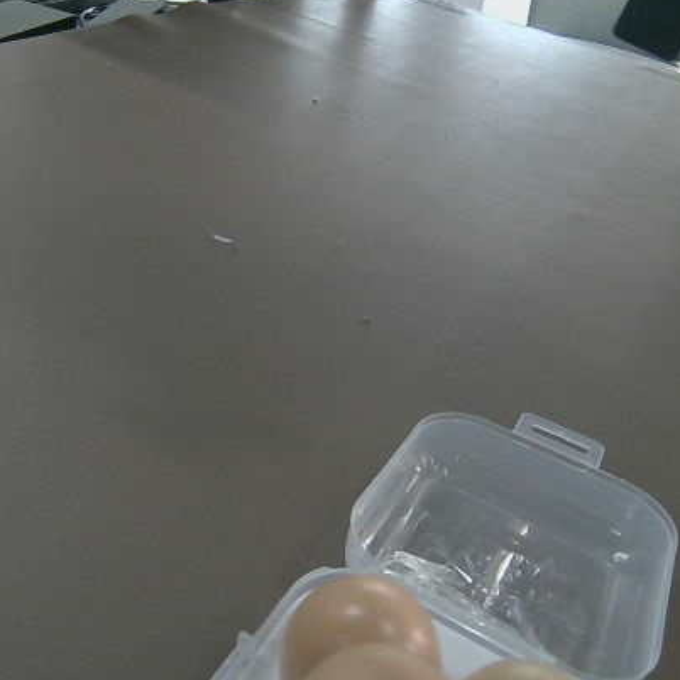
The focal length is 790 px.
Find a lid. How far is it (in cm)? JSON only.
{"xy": [535, 550], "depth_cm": 30.0}
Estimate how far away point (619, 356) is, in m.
0.425
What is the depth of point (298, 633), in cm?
20.1
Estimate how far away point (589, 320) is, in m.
0.451
